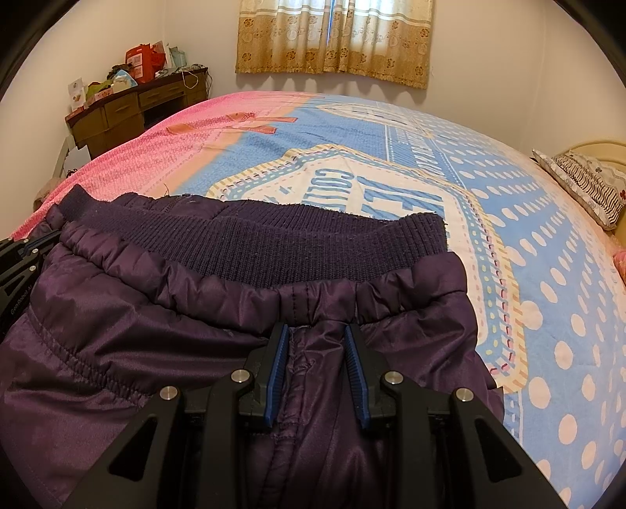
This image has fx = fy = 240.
<question>From the camera, how far is point (x=132, y=345)? Tell me briefly.</question>
<answer>Relative to the camera, point (x=132, y=345) sits at a depth of 9.7 centimeters.</answer>
<question>What's the camera depth reading for point (x=206, y=146)? Tell me briefly.</question>
<answer>Relative to the camera, point (x=206, y=146) sits at a depth of 34.1 centimeters.</answer>
<question>How far does point (x=307, y=355) lie from the point of view of this shot? Tell me briefly.</question>
<answer>From where the picture was taken, point (x=307, y=355) is about 10.4 centimeters away.</answer>
